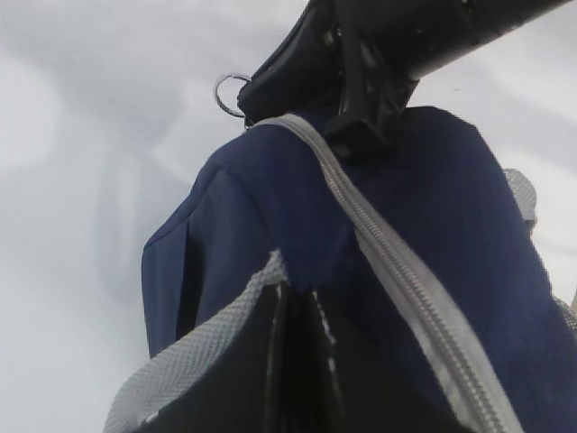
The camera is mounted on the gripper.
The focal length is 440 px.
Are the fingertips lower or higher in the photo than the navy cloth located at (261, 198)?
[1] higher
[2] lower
[2]
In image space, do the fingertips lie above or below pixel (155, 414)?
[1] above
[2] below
[1]
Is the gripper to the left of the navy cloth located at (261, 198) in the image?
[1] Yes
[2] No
[2]
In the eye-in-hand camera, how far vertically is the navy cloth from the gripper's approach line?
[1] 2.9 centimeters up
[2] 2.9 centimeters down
[1]
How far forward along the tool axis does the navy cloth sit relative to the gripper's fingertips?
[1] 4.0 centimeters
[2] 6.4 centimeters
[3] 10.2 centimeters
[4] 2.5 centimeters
[4]
